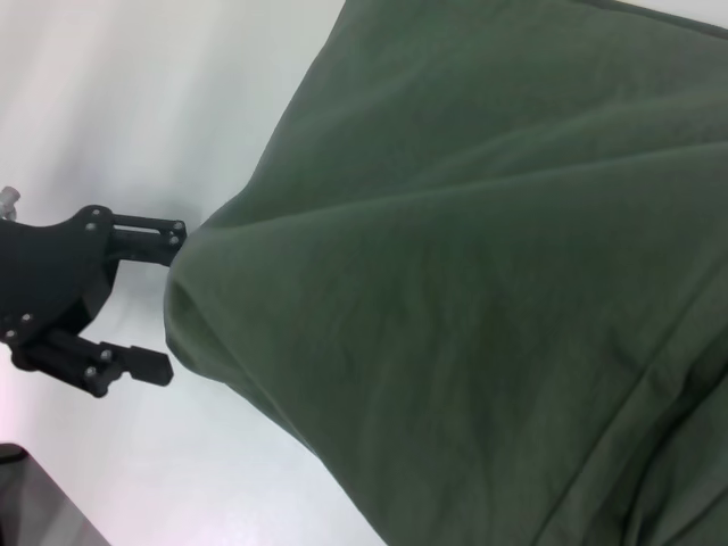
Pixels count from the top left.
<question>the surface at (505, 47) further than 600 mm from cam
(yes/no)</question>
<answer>No.</answer>
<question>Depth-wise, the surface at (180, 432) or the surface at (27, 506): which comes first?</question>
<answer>The surface at (180, 432) is closer to the camera.</answer>
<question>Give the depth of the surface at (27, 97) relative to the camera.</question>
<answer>Depth: 504 mm.</answer>
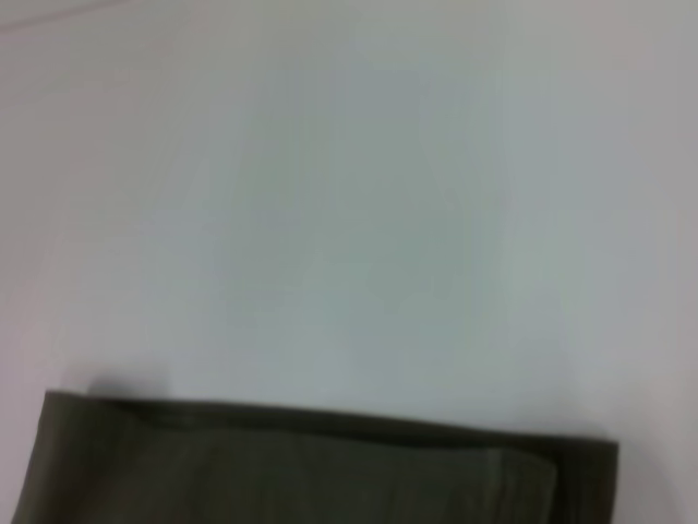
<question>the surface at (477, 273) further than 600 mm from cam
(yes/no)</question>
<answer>No.</answer>
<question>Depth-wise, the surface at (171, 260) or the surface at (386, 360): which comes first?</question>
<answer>The surface at (386, 360) is closer to the camera.</answer>
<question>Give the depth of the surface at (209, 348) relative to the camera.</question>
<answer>Depth: 309 mm.</answer>
